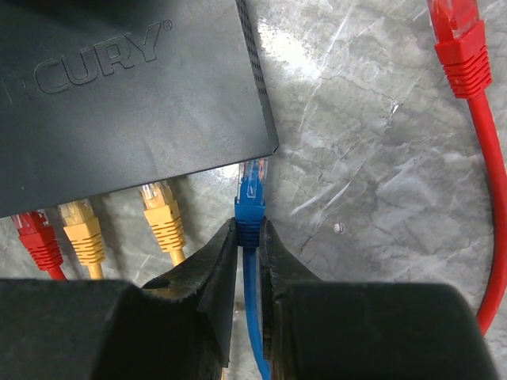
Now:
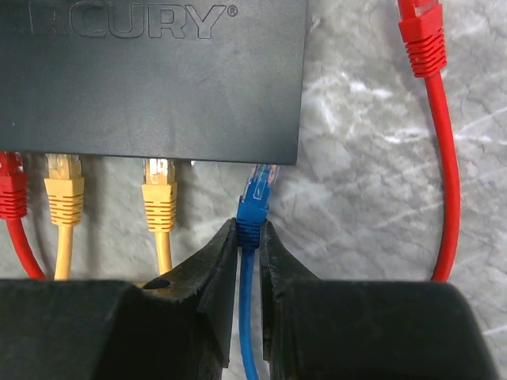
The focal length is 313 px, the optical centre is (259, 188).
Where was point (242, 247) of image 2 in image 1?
moved
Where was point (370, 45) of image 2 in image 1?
[457, 115]
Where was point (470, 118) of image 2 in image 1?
out of view
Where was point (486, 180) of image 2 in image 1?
out of view
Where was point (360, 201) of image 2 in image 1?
[479, 263]
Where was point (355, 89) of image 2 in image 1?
[450, 159]
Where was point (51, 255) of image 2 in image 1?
hidden
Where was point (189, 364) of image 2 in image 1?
on the gripper
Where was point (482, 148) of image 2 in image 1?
out of view
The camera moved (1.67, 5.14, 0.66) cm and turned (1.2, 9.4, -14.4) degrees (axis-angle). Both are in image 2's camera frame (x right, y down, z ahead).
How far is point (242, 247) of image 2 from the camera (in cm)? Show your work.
Same point in image 1: it moved, so can't triangulate
Estimated depth: about 14.1 cm
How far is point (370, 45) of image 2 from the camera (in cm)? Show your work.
Same point in image 1: (457, 115)
Lens distortion: small
Without the rotation = (457, 115) rotated by (-1.2, -9.4, 14.4) degrees = (401, 169)
Shift in y = 169 - 45 = 124 px
Pixels from centre = 169 - 188 = -19 px
Depth = (focal length * move down - pixels from centre * move ahead) / shift = (313 * 5.14 - (-19) * 0.66) / 124 = (1608.82 - (-12.54)) / 124 = 1621.36 / 124 = 13.1 cm
